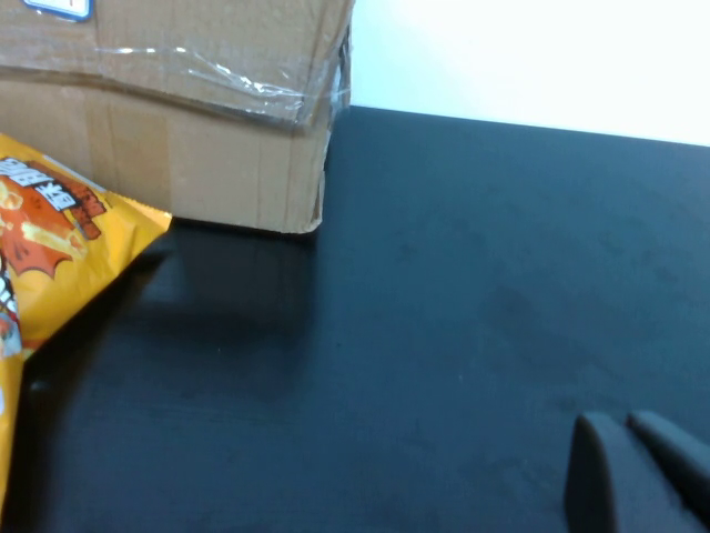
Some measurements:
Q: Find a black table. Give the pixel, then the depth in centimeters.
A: (478, 278), 38.6 cm
